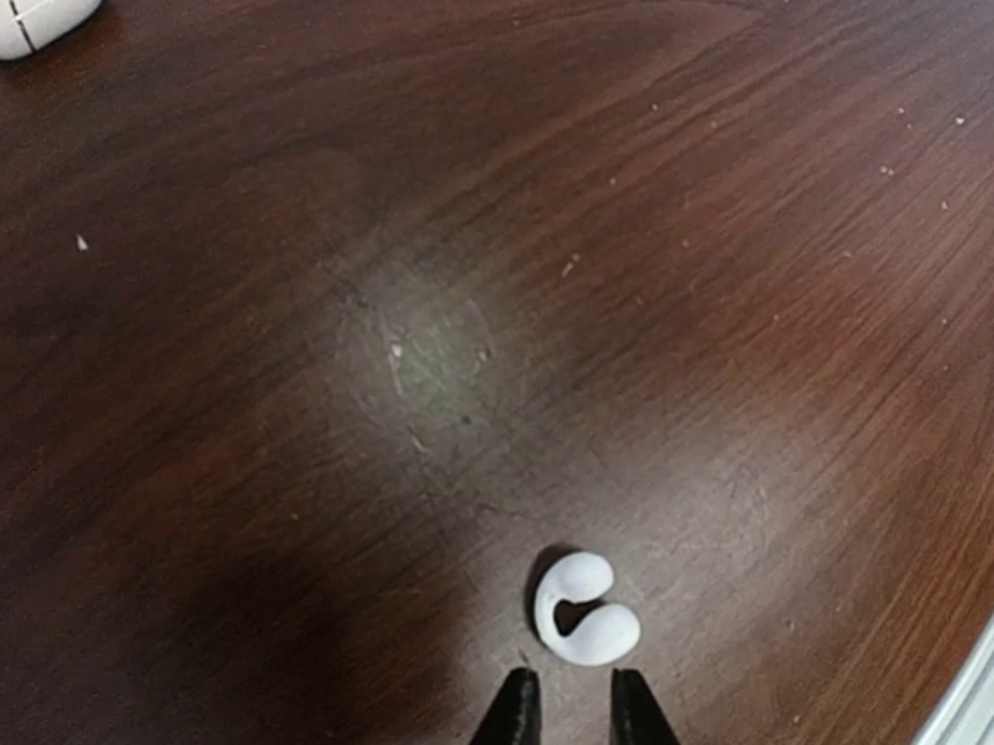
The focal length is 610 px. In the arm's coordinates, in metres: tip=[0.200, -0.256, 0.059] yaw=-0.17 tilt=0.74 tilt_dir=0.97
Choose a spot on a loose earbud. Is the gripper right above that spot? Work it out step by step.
Loose earbud: at (585, 607)
Going straight down, the gripper lands at: (505, 643)
Error right in the picture ≈ 0.020 m
Error up in the picture ≈ 0.008 m
Picture right, in the arm's axes = (cos(yaw), sin(yaw)) = (cos(-0.17), sin(-0.17)) = (0.986, -0.169)
Picture up, in the arm's axes = (-sin(yaw), cos(yaw)) = (0.169, 0.986)
Move = error right × picture right + error up × picture up = 0.020 × (0.986, -0.169) + 0.008 × (0.169, 0.986) = (0.021, 0.005) m
Goal = tip + move = (0.200, -0.256) + (0.021, 0.005) = (0.221, -0.251) m
Length of the move = √(0.021² + 0.005²) = 0.022 m
Lined up (within 0.02 m)? 0.022 ≥ 0.02, so no
